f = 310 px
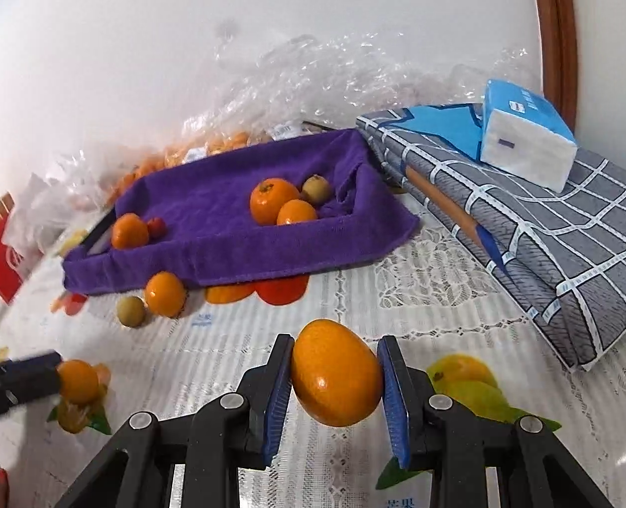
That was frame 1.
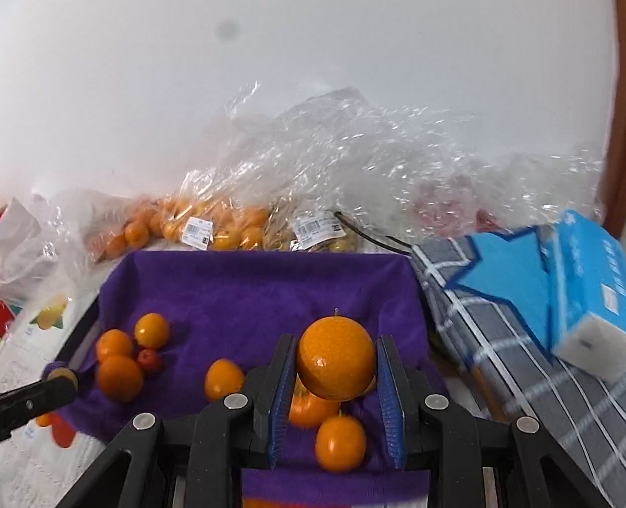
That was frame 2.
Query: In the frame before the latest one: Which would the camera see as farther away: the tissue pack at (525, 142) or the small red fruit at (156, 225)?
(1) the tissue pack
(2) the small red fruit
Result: 2
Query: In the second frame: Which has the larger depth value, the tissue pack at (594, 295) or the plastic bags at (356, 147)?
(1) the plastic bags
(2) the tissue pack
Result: 1
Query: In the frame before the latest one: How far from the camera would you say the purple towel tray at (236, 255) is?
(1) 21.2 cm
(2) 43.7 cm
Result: 1
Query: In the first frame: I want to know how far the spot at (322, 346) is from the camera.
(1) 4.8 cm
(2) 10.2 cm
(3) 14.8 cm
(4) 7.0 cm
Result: 2
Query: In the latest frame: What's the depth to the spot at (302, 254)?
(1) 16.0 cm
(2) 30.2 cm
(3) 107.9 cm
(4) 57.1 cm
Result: 2
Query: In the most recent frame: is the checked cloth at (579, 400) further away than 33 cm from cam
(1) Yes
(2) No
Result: 2
